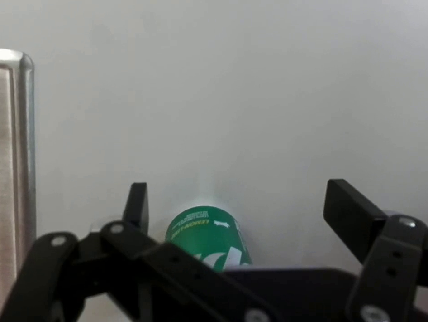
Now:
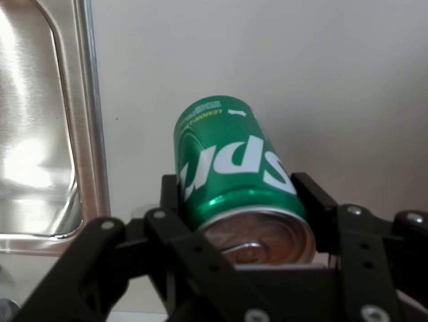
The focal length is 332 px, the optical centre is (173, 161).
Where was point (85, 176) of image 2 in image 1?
hidden
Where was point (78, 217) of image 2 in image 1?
out of view
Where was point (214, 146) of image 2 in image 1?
moved
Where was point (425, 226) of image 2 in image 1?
on the gripper
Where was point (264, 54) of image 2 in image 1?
[243, 198]
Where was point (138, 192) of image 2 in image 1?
out of view
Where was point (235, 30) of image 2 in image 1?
[209, 170]
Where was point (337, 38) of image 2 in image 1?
hidden
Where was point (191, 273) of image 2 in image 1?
on the gripper
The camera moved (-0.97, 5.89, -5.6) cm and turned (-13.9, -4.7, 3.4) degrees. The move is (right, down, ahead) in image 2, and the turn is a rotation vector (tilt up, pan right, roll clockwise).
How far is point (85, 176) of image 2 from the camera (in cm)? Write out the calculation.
Same point in image 1: hidden, so can't triangulate
Depth ≈ 37.3 cm
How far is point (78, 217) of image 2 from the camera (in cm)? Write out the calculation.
Same point in image 1: out of view, so can't triangulate
Depth ≈ 42.7 cm
